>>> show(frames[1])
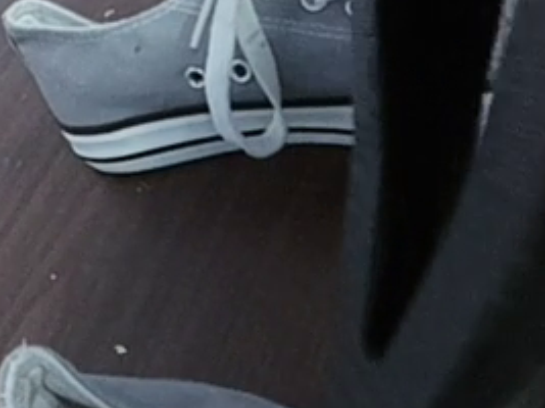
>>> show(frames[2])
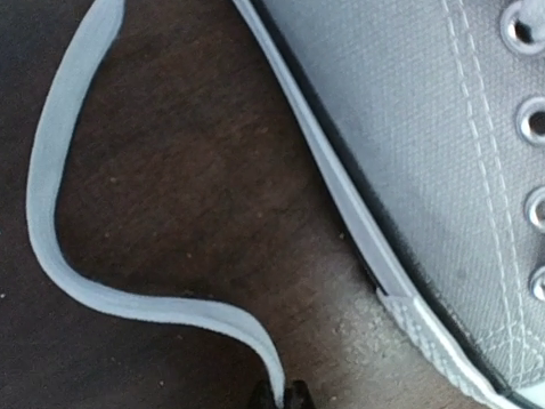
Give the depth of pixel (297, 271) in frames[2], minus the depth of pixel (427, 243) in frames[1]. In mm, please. 39 millimeters
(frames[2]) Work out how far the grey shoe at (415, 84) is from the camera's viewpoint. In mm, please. 61 millimeters
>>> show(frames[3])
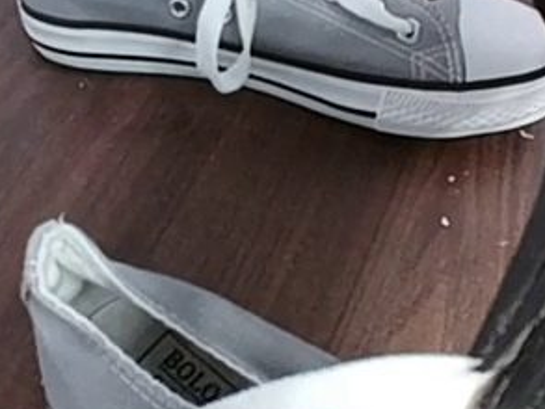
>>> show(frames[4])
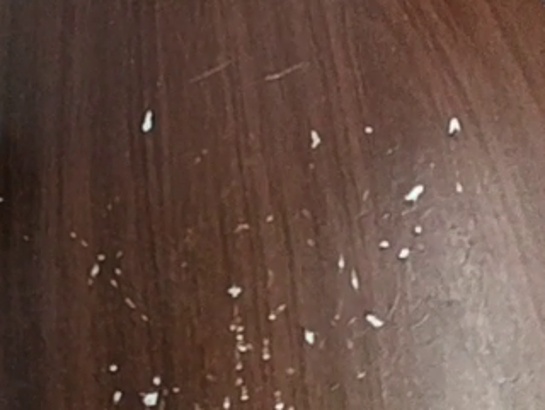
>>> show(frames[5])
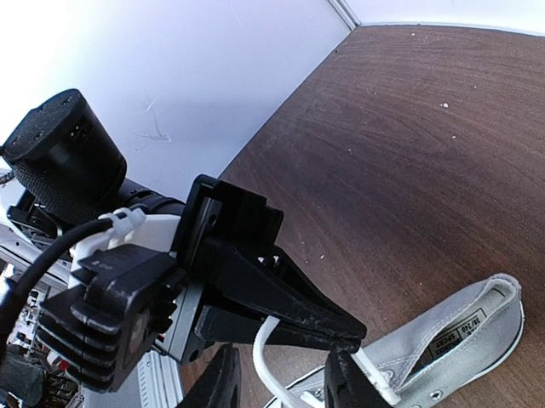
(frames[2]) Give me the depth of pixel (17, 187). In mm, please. 100 millimeters
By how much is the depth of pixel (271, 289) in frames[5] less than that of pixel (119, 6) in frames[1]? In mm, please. 263 millimeters
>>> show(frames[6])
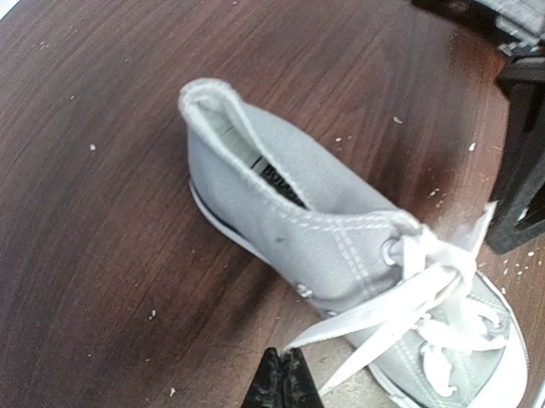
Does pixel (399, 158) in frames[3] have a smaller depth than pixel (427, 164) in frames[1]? no
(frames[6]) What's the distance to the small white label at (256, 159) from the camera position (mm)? 113 millimeters
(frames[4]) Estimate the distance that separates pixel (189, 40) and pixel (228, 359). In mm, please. 133 millimeters
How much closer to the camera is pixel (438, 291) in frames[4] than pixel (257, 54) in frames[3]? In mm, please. 64 millimeters
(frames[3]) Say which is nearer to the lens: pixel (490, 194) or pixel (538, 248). pixel (538, 248)
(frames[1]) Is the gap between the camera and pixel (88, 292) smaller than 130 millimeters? no
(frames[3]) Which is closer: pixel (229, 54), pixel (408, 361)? pixel (408, 361)
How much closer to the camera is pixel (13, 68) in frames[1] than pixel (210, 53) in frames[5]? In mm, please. 159 millimeters
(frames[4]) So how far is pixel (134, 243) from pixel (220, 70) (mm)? 79 millimeters
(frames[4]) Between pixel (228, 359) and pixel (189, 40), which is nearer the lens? pixel (228, 359)
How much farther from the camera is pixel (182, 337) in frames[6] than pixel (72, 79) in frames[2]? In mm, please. 44 millimeters
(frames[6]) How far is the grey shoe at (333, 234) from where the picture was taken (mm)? 101 millimeters
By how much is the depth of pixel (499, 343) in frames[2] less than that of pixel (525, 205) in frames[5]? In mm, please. 111 millimeters
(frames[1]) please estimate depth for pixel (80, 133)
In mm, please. 275 millimeters
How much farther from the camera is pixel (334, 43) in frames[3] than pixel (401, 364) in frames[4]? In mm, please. 62 millimeters
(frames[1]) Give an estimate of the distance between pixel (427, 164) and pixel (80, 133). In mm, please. 231 millimeters
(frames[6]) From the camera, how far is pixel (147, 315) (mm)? 143 millimeters
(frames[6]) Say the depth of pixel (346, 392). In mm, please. 143 millimeters
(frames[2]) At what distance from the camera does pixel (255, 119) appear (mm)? 101 millimeters
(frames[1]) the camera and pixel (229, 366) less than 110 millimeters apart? no
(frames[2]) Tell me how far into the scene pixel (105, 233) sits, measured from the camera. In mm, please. 101 millimeters
